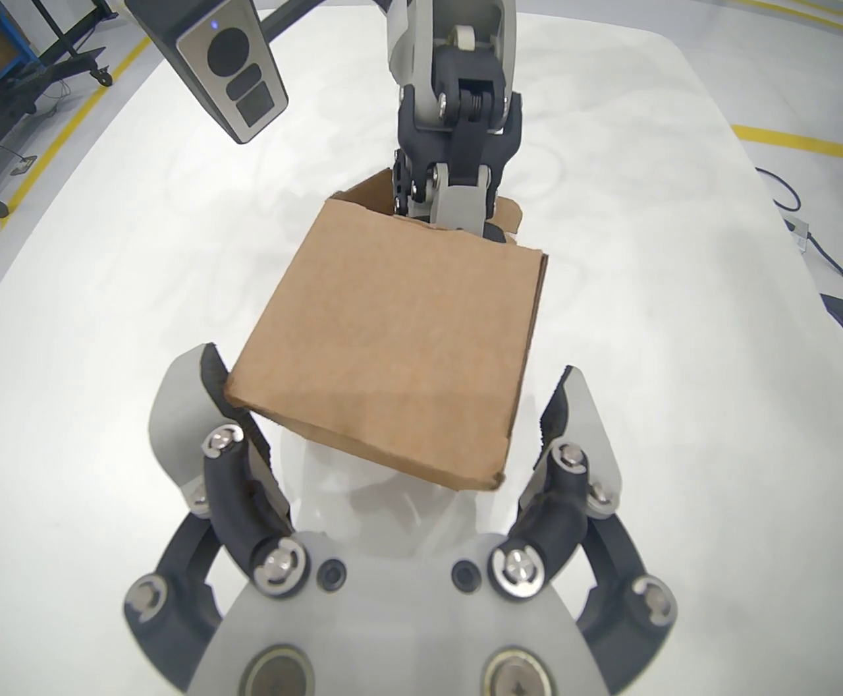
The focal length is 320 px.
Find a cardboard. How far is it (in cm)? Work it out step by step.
Pixel: (387, 347)
Edges: (284, 274), (520, 386)
Size in pixels = sqrt((520 - 284)^2 + (386 - 274)^2) = 261 px
Real size: about 8.1 cm
Depth = focal length * real size / size in pixels = 320 * 8.1 / 261 = 9.9 cm
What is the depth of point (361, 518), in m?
0.146
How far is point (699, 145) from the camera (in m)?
0.250
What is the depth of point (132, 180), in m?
0.245
